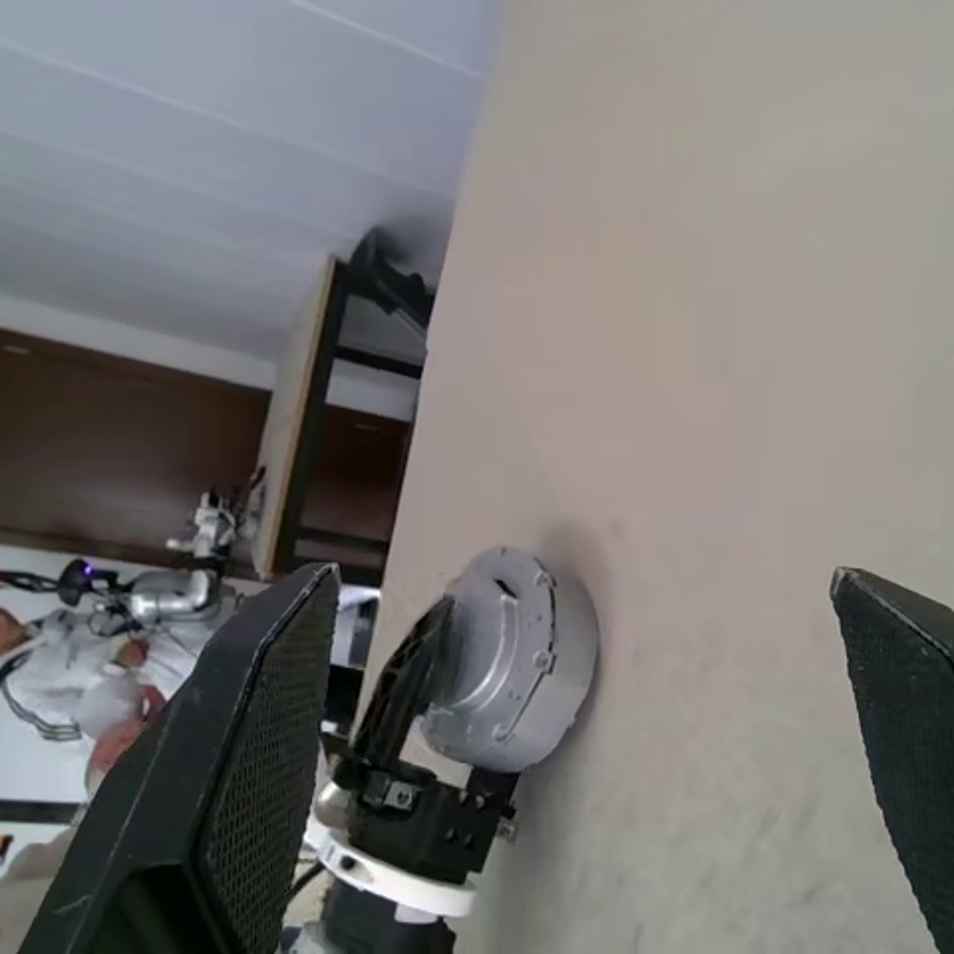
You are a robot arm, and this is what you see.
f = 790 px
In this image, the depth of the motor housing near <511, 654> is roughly twelve inches.
